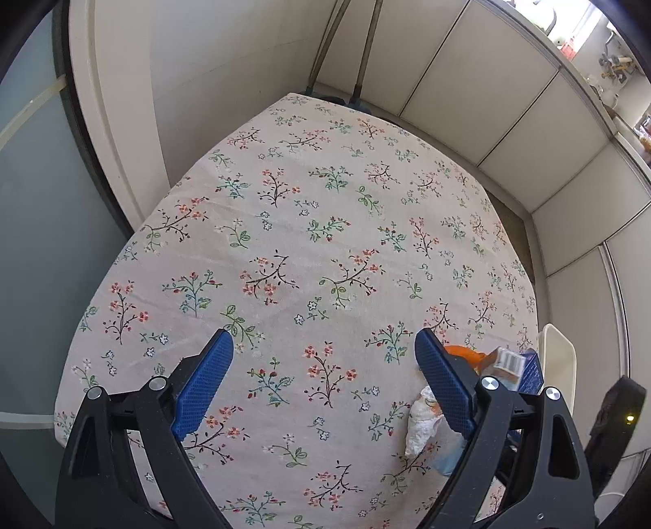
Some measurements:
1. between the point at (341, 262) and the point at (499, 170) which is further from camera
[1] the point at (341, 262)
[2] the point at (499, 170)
[2] the point at (499, 170)
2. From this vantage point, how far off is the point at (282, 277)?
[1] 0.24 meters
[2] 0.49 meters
[1] 0.24 meters
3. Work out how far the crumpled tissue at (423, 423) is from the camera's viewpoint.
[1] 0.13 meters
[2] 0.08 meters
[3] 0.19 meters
[3] 0.19 meters
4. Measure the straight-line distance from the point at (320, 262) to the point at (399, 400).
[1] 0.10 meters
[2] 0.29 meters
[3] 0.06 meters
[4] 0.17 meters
[4] 0.17 meters
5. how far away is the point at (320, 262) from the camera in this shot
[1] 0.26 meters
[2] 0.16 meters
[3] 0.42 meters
[1] 0.26 meters
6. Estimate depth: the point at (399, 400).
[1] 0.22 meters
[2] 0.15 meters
[1] 0.22 meters
